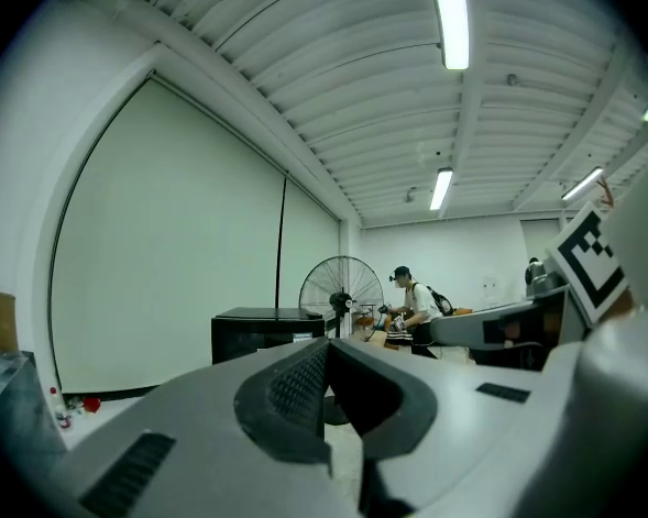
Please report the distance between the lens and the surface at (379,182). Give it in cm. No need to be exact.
Around 257 cm.
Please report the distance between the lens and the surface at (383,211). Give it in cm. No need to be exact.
Around 362 cm.
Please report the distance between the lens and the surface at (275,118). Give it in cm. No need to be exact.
Around 138 cm.
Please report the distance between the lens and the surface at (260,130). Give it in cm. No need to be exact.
Around 135 cm.
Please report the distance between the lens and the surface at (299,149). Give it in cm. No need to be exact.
Around 179 cm.
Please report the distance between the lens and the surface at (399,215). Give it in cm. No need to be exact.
Around 367 cm.
